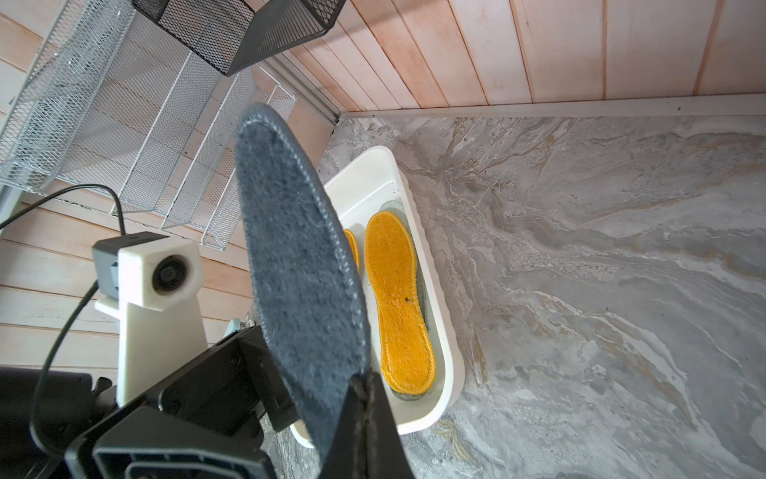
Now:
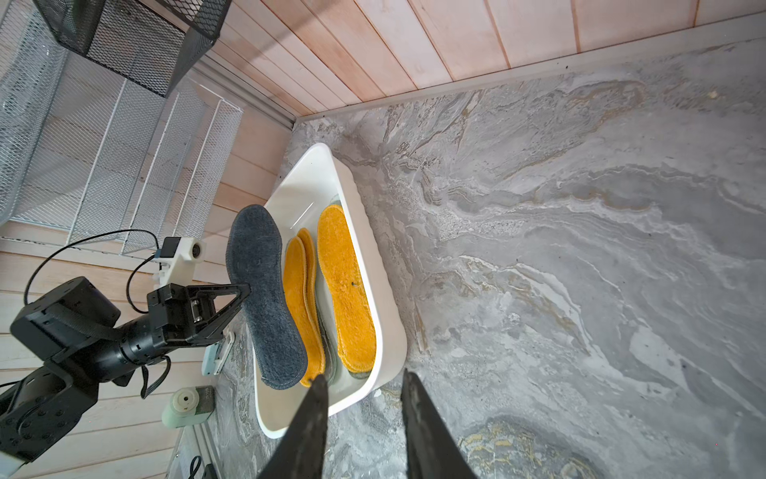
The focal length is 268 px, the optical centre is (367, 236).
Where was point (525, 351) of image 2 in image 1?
[611, 409]
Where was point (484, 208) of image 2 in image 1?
[569, 245]
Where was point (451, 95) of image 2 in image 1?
[534, 117]
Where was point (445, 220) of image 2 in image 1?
[518, 250]
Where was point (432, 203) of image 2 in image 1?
[502, 228]
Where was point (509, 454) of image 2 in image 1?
out of view
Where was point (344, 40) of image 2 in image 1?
[423, 44]
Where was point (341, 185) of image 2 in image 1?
[406, 193]
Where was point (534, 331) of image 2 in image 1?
[624, 390]
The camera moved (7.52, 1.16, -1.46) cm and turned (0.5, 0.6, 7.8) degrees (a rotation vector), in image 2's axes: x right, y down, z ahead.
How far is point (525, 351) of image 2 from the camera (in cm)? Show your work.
Same point in image 1: (611, 409)
Lens distortion: small, but non-square pixels can throw off triangulation
Estimated depth ≈ 23.5 cm
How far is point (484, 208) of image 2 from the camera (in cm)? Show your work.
Same point in image 1: (569, 245)
Lens distortion: small
Corrected for the turn = (569, 245) rotated by (-0.5, -0.6, -7.8) degrees = (564, 220)
Shift in x = 564 − 484 = 80 px
Pixels from centre = 564 − 367 = 197 px
Depth = (focal length × move right − pixels from centre × move ahead) ÷ shift = (268 × 7.52 − 197 × (-1.46)) ÷ 80 = (2015.36 − (-287.62)) ÷ 80 = 2302.98 ÷ 80 = 28.8 cm
